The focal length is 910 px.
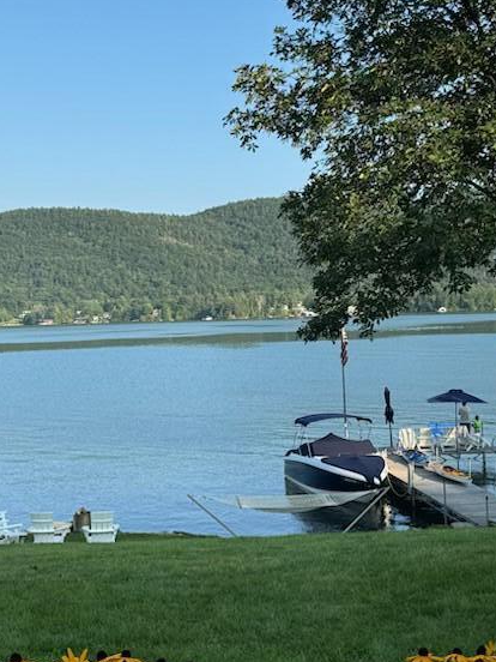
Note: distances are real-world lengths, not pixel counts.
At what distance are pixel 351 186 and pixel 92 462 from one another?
33.5 m

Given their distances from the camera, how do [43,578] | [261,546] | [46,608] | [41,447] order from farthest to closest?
1. [41,447]
2. [261,546]
3. [43,578]
4. [46,608]

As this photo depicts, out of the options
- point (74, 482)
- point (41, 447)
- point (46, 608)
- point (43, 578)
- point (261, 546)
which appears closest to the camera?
point (46, 608)

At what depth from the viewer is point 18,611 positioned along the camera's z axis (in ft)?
28.5

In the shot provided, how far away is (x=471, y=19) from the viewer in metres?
9.76

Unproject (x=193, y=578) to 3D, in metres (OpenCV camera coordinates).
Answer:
(-0.60, 2.72, 10.04)

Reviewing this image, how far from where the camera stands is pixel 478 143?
8.96 meters

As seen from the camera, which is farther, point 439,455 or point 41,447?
point 41,447

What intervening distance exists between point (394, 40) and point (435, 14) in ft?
1.67

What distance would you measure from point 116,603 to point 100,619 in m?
0.61

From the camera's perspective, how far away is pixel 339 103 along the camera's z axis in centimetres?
968

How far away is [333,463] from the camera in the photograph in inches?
1186

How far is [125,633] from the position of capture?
25.6ft

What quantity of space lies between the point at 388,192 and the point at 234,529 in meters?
18.0

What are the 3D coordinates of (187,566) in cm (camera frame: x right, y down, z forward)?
(-72, 282, 1094)

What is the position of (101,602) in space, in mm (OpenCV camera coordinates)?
(-1435, 2653, 8945)

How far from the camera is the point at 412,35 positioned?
32.3 feet

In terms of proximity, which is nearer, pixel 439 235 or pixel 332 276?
pixel 439 235

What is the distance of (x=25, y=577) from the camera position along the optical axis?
1061 centimetres

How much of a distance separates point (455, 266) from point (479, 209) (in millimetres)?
972

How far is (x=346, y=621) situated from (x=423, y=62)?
221 inches

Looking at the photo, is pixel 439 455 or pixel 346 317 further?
pixel 439 455

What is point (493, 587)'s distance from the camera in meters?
9.01
